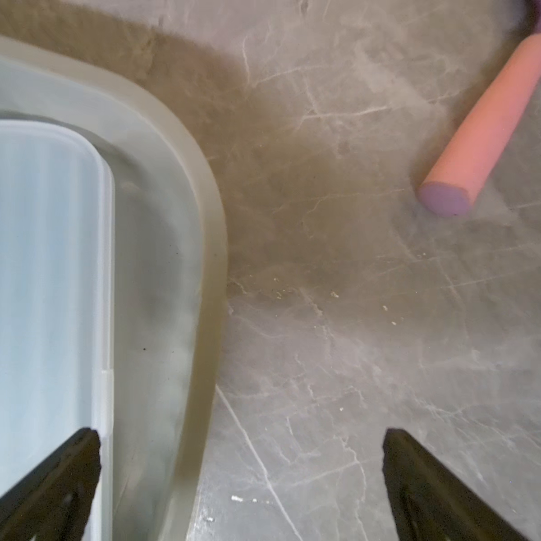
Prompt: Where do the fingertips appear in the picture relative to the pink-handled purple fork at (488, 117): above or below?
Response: In the picture, the fingertips are below the pink-handled purple fork at (488, 117).

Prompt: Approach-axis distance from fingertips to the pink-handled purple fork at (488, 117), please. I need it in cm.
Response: I'd say 11.0 centimeters.

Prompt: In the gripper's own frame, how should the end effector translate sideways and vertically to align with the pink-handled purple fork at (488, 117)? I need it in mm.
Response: Aligning the claw with the pink-handled purple fork at (488, 117) in the tool frame takes 127 millimeters to the right and 84 millimeters up.

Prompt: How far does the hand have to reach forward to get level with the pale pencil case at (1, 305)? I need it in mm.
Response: It's 41 millimeters.

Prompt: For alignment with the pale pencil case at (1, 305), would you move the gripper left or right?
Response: The pale pencil case at (1, 305)? left.

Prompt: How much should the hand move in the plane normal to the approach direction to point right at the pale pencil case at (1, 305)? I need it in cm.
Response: In the gripper frame, pointing the fingers straight at the pale pencil case at (1, 305) calls for a shift of 9.6 centimeters to the left and 2.1 centimeters up.

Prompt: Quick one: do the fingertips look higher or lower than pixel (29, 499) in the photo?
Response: The fingertips are higher in the photo.

